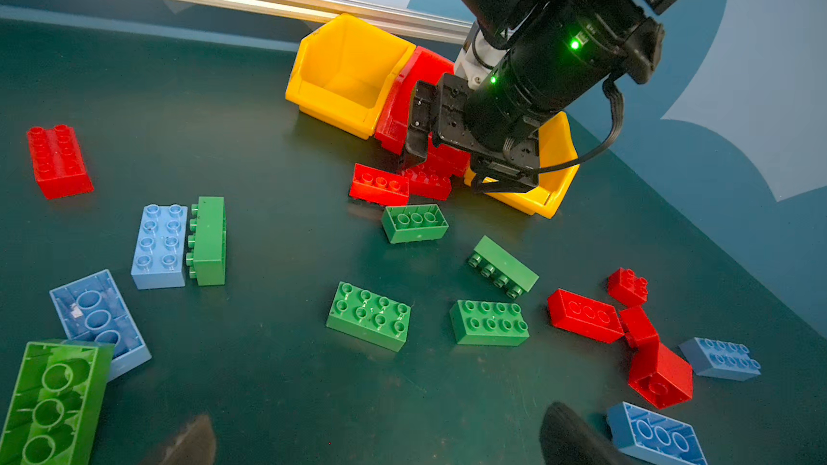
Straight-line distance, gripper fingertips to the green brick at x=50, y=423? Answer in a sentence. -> That's about 0.181 m.
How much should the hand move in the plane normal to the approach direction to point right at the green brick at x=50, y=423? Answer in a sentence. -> Shift 0.162 m left and 0.064 m down.
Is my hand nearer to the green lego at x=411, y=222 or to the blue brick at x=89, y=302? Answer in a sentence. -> It's the blue brick that's closer.
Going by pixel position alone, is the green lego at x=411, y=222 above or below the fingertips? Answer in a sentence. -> In the shot, the green lego at x=411, y=222 is above the fingertips.
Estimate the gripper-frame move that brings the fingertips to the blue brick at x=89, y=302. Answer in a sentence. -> The gripper should go 0.179 m left, 0.040 m down and 0.111 m forward.
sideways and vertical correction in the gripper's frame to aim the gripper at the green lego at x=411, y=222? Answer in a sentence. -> The sideways and vertical offset from the gripper's axis to the green lego at x=411, y=222 is 0.046 m right and 0.050 m down.
